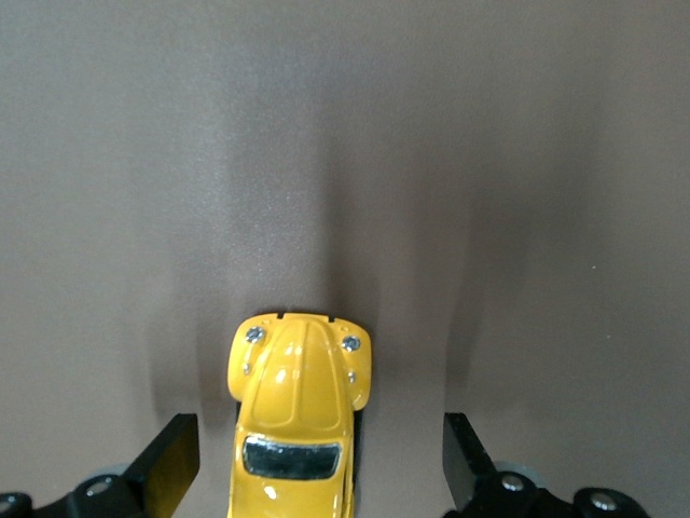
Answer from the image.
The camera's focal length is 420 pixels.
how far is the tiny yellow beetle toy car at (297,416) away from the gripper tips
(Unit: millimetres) 40
